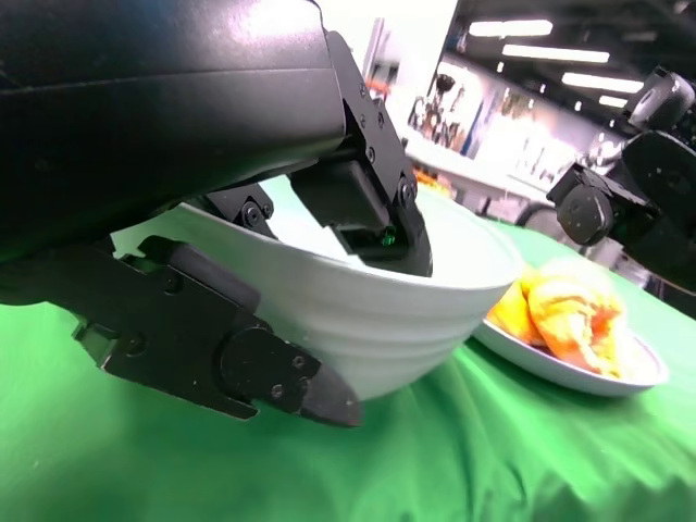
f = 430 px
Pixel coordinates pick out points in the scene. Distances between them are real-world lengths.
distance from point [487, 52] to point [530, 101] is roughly 79.0 cm
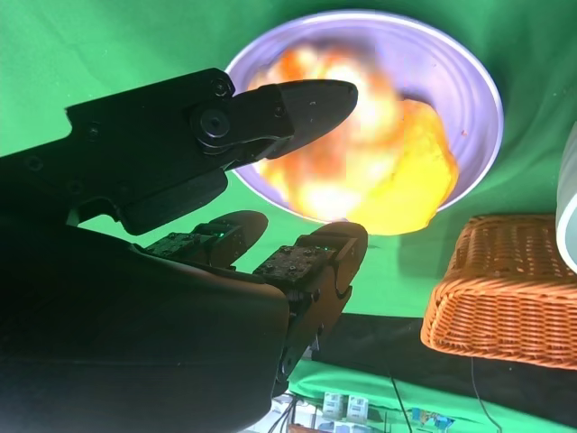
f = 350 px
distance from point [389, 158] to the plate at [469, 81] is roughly 6.8 cm
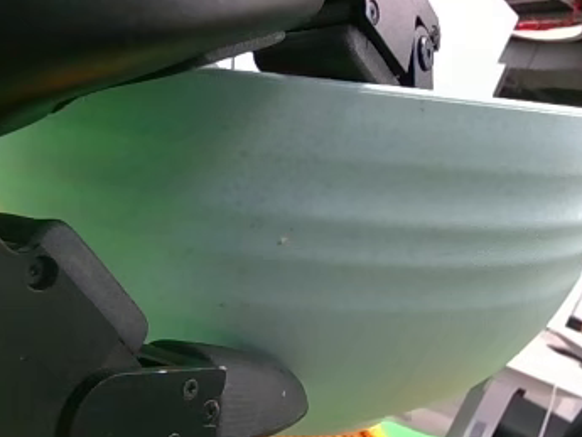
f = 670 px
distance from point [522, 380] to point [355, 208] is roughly 120.9 cm
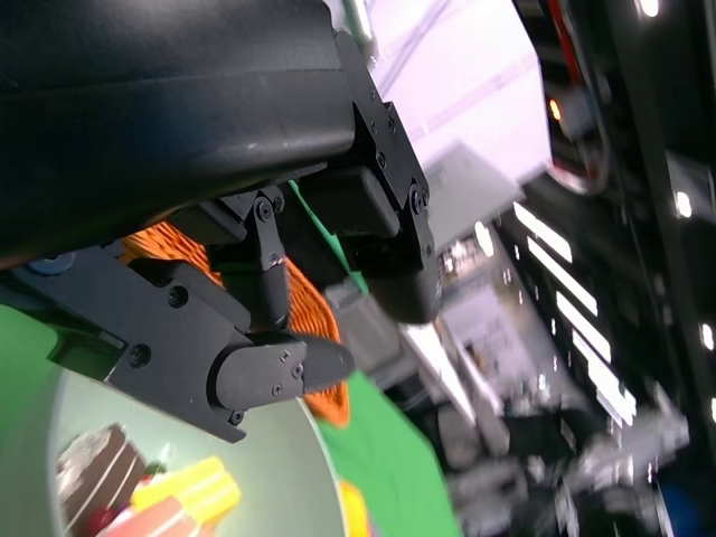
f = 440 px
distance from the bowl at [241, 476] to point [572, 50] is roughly 441.7 cm
